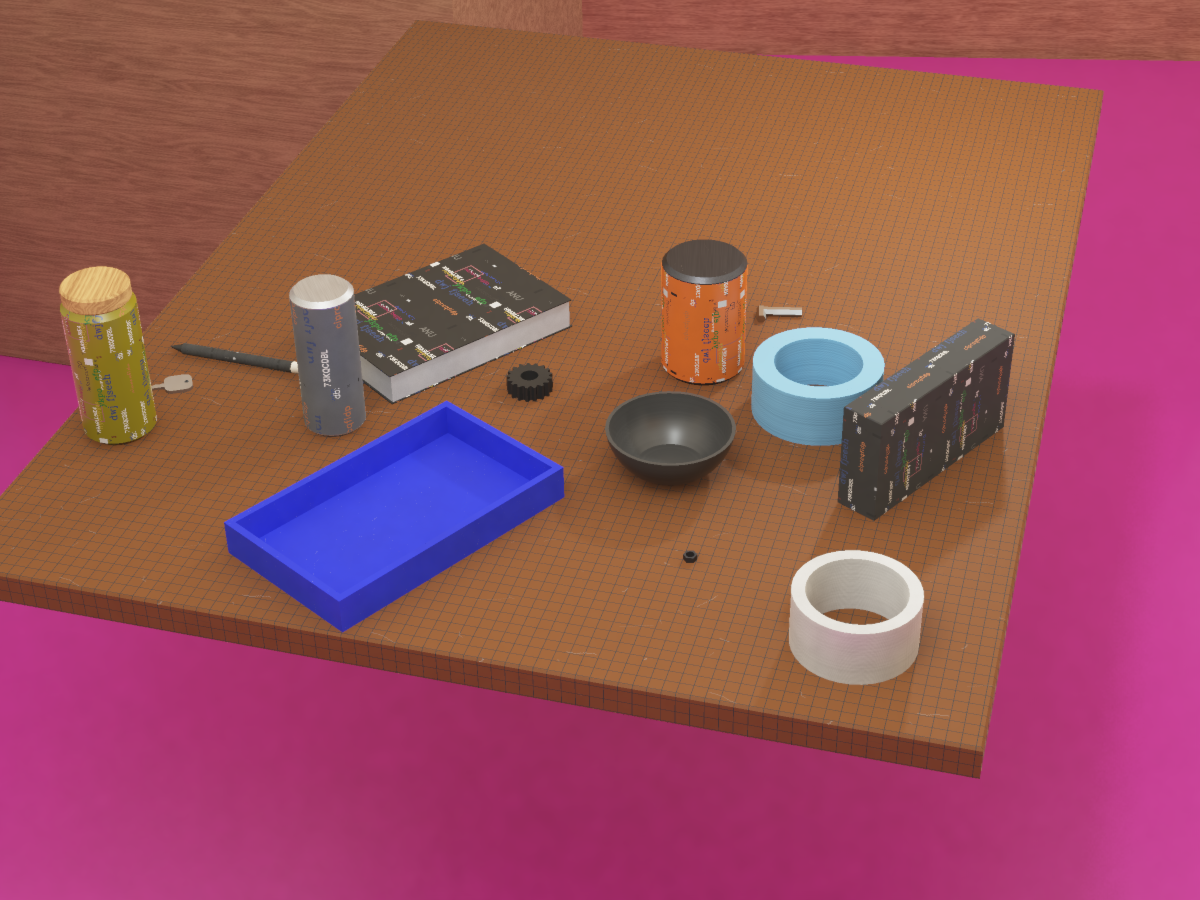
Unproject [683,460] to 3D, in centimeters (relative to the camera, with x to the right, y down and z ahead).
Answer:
(7.0, 0.9, 168.4)

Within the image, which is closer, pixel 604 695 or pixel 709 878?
pixel 604 695

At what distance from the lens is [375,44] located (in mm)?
2548

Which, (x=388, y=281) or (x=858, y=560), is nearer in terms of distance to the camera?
(x=858, y=560)

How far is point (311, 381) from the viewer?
1.693 meters

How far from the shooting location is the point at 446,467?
1683mm

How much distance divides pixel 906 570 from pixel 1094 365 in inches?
61.79

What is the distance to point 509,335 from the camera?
1.821 meters

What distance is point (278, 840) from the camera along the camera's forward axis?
221.3 cm

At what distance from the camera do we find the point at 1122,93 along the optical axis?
145.88 inches

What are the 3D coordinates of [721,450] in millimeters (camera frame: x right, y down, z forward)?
(98, 0, 1631)

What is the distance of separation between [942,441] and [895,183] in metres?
0.512

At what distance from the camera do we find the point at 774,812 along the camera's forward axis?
7.336 ft

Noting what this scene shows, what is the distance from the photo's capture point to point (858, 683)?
1.460 metres

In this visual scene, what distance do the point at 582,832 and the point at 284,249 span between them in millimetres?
718

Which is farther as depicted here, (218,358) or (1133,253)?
(1133,253)

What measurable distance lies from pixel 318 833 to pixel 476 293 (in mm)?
698
